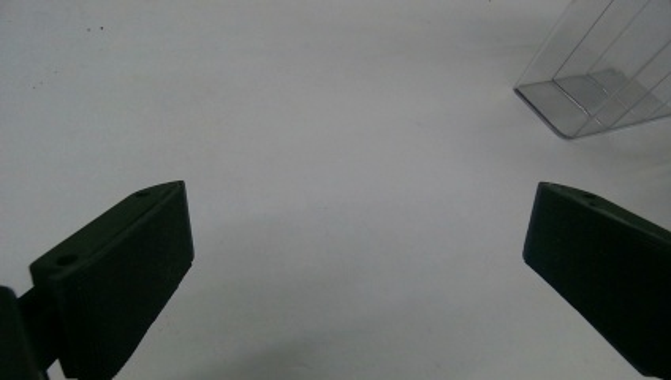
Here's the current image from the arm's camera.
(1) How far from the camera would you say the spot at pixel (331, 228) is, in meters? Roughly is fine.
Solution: Depth: 0.17 meters.
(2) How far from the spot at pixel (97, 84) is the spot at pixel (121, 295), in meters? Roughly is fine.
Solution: Around 0.19 meters, point to point.
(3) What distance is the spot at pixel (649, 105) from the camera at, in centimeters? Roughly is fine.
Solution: About 26 centimeters.
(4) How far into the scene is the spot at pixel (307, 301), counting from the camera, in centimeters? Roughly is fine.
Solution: It's about 15 centimeters away.
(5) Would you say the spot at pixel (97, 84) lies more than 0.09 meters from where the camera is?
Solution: yes
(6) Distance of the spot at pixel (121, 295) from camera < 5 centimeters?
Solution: no
